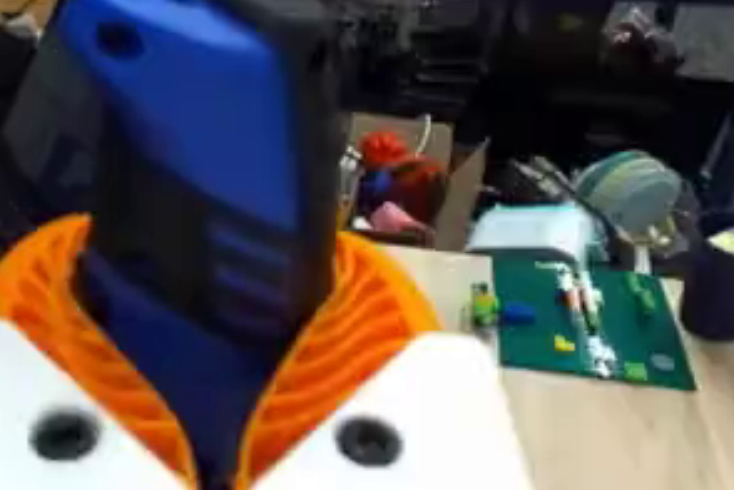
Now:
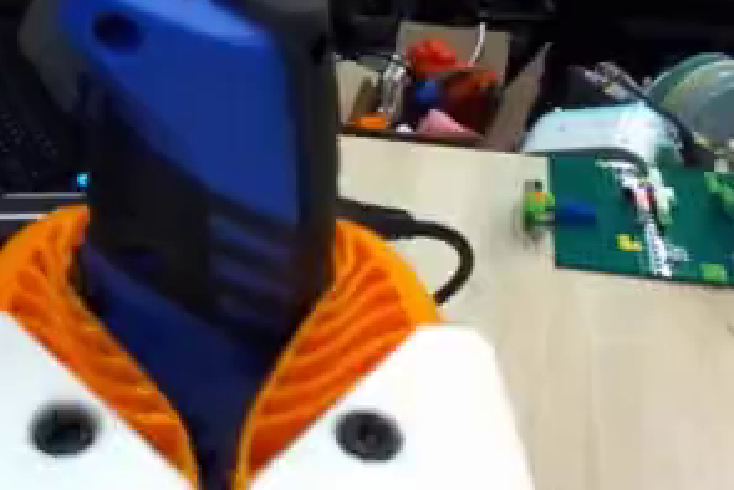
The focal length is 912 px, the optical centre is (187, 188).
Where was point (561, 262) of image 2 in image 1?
[505, 362]
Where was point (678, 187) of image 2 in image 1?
[604, 288]
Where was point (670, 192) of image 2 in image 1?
[598, 293]
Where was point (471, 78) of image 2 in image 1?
[419, 168]
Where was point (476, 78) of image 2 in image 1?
[423, 168]
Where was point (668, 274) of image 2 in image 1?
[598, 373]
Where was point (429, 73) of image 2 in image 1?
[380, 164]
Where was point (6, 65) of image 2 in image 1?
out of view
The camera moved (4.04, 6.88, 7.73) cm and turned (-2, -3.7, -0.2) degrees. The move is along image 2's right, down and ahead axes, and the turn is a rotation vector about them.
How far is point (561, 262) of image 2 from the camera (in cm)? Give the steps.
Same point in image 1: (505, 362)
Lens distortion: small
Corrected for the turn = (505, 362) rotated by (2, 3.7, 0.2) degrees = (570, 334)
Shift in y = 334 - 262 = 72 px
Pixels from centre = 334 - 188 = 146 px
Depth = (focal length · move down - pixels from centre · move ahead) / shift = (912 · 6.88 - 146 · 7.73) / 72 = (6274.56 - 1128.58) / 72 = 5145.98 / 72 = 71.5 cm
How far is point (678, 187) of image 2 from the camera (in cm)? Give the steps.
Same point in image 1: (604, 288)
Lens distortion: small
Corrected for the turn = (604, 288) rotated by (2, 3.7, 0.2) degrees = (676, 260)
Shift in y = 260 - 187 = 73 px
Pixels from centre = 260 - 188 = 72 px
Depth = (focal length · move down - pixels from centre · move ahead) / shift = (912 · 6.88 - 72 · 7.73) / 73 = (6274.56 - 556.56) / 73 = 5718 / 73 = 78.3 cm
